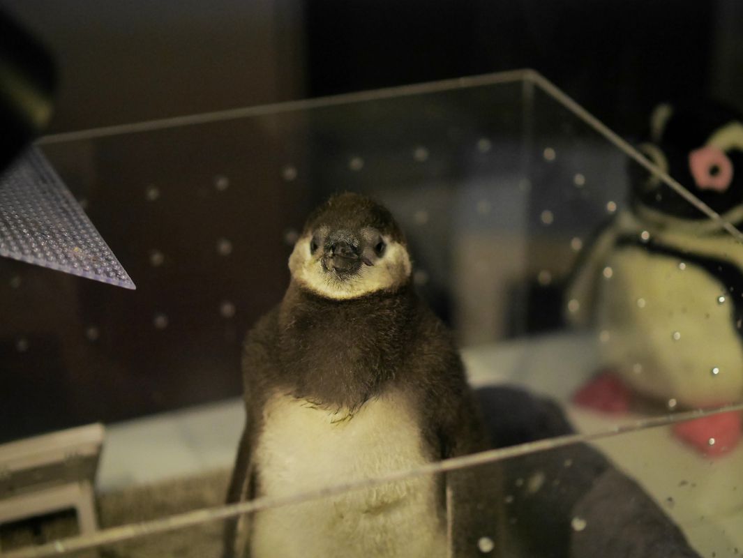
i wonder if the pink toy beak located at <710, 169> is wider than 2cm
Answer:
yes
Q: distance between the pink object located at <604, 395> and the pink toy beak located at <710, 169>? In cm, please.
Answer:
24.6cm
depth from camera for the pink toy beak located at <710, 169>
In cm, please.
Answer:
104.7cm
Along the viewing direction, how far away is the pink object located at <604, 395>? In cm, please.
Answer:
120.5cm
